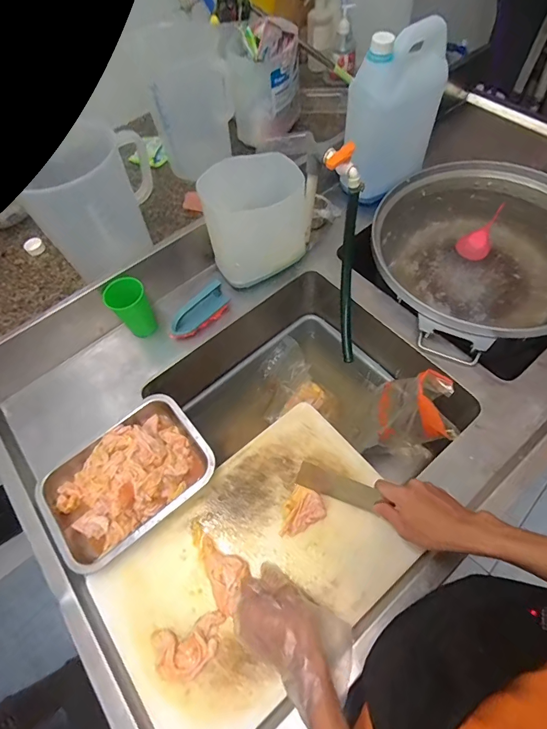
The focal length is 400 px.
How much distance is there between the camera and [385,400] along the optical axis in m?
0.821

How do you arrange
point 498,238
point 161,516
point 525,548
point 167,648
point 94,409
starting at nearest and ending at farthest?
point 525,548 < point 167,648 < point 161,516 < point 94,409 < point 498,238

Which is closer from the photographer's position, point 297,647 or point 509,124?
point 297,647

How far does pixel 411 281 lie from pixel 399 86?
1.232 feet

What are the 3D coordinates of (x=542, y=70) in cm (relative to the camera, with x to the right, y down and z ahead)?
(141.8, -154.8, 209.5)

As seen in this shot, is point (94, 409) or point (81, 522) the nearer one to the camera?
point (81, 522)

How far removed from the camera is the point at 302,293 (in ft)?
3.178

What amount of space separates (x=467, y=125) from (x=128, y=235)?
905mm

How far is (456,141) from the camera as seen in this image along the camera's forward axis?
1027 millimetres

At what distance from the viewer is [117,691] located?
0.525 meters

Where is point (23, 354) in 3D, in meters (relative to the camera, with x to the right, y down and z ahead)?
(-0.481, -0.020, 0.764)

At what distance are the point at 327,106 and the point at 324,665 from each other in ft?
3.968

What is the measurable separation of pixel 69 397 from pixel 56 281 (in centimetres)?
27.6

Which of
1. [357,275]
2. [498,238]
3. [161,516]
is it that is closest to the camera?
[161,516]

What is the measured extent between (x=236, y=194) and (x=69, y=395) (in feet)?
1.630

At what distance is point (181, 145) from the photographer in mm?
910

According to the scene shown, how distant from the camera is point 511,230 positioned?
2.985 ft

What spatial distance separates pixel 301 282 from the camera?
94.6 cm

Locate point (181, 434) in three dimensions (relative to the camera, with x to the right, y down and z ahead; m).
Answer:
(-0.160, 0.123, 0.695)

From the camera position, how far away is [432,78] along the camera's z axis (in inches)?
30.01

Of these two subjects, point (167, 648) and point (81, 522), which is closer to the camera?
point (167, 648)

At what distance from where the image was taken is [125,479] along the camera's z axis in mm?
608

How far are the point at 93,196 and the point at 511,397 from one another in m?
0.791
